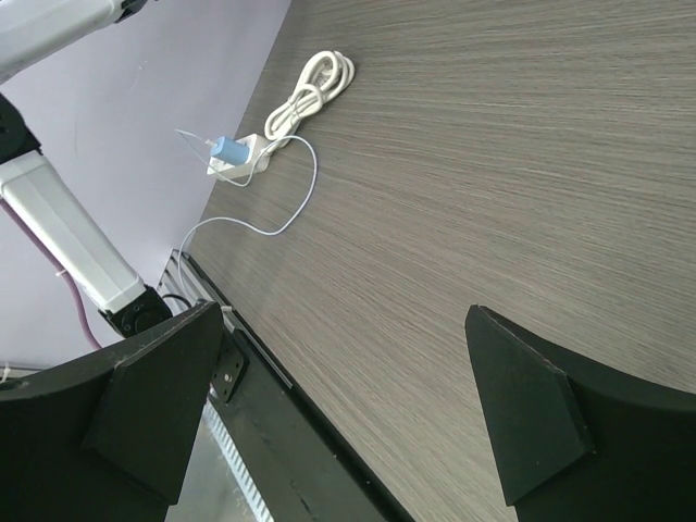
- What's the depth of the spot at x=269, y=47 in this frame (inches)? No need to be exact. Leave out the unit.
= 31
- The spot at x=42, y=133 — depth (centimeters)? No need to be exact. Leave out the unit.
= 66
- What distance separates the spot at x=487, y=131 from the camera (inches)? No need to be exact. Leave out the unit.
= 15
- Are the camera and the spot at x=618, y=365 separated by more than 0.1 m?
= yes
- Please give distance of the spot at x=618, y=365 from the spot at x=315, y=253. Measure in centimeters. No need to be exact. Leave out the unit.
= 33
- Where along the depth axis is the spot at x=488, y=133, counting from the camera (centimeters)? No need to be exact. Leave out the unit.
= 37
